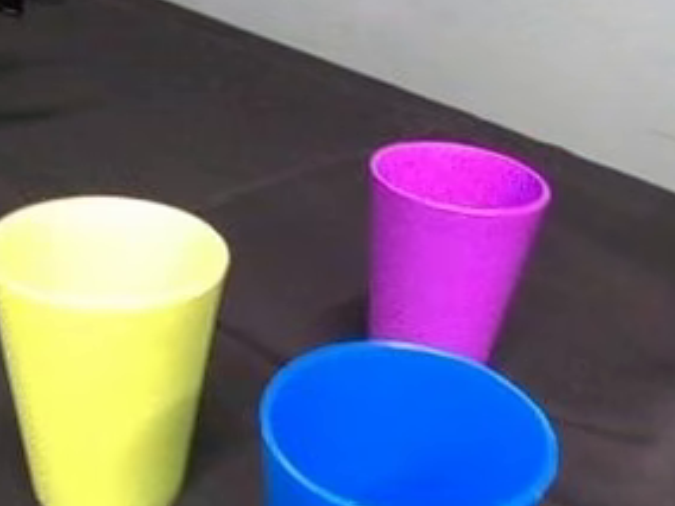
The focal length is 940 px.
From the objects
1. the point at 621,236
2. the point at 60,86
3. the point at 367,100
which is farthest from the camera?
the point at 367,100

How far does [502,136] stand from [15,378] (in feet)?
1.462

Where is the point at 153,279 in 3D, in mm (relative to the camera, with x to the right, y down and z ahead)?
(-55, 8, 282)

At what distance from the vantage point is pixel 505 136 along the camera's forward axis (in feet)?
2.078

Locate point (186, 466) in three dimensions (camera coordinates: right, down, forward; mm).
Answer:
(-46, 66, 284)

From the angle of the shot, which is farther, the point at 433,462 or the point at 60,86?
the point at 60,86

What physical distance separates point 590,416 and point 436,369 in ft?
0.494

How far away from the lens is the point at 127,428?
0.247 meters

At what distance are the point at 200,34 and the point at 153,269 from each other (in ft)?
1.681

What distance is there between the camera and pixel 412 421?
231 millimetres

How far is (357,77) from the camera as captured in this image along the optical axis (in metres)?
0.709

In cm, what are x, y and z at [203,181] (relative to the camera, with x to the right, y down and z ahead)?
(-7.1, -3.7, 50.5)

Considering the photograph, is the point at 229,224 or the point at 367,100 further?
the point at 367,100

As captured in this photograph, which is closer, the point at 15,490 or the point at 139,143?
the point at 15,490

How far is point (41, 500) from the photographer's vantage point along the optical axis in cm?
27.1

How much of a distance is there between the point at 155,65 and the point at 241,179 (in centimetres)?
20.1

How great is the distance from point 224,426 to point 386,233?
8.7 cm

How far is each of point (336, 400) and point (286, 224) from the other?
0.825 feet

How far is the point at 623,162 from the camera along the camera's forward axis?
876 millimetres

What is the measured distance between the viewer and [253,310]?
1.282 ft

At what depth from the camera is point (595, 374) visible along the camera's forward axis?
379 mm

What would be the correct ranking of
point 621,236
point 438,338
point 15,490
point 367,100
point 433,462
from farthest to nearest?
point 367,100 > point 621,236 > point 438,338 > point 15,490 > point 433,462

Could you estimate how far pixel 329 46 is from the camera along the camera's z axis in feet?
3.569
